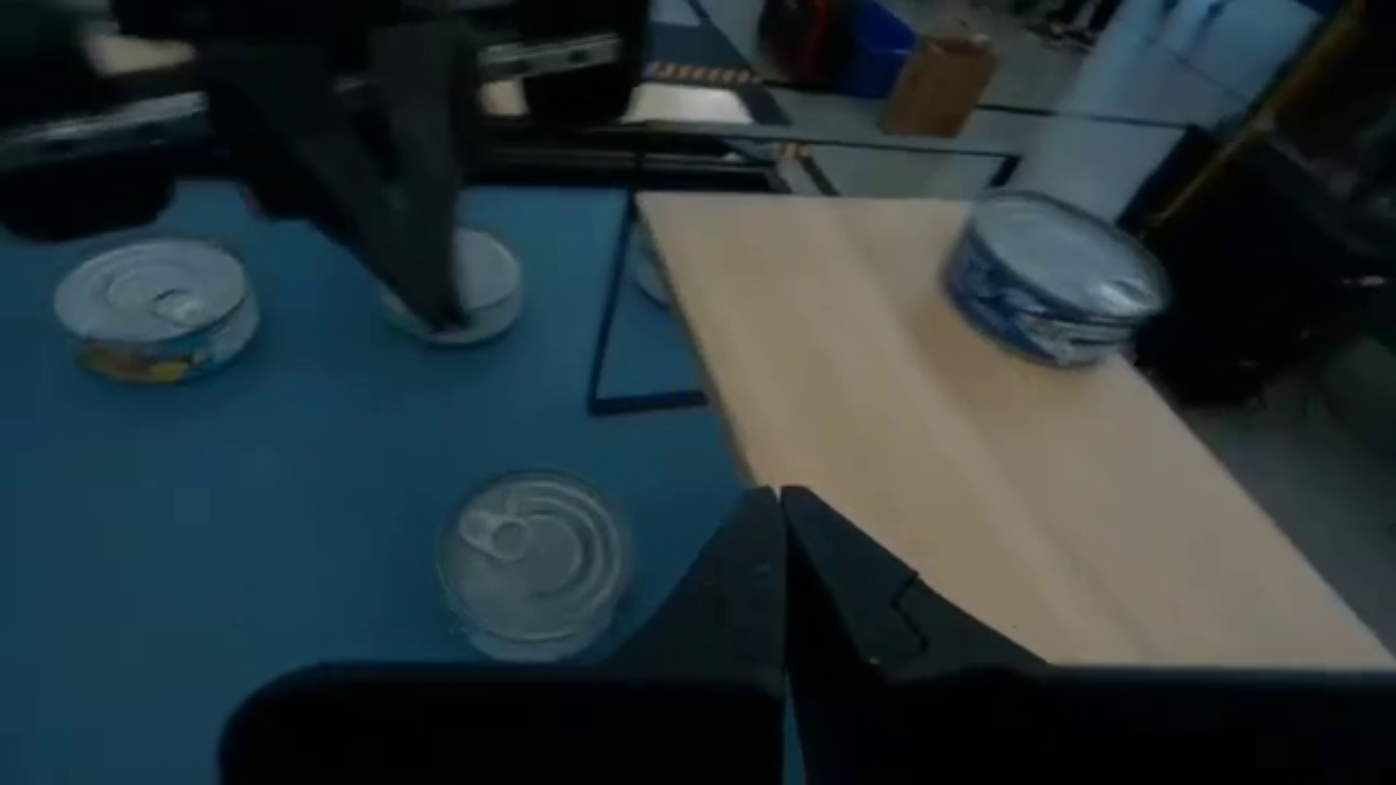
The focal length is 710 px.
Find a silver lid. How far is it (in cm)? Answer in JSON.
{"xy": [153, 291], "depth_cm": 35.5}
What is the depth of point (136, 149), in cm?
18.6
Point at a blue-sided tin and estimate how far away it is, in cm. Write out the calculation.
Location: (1054, 282)
Endpoints: (962, 238), (1140, 326)
Apparent size = √((1140 − 962)² + (326 − 238)²) = 199 px
Physical size ≈ 7.7 cm
Depth = focal length × physical size / apparent size = 710 × 7.7 / 199 = 27.5 cm
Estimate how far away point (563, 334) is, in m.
0.45
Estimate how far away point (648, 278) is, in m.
0.49
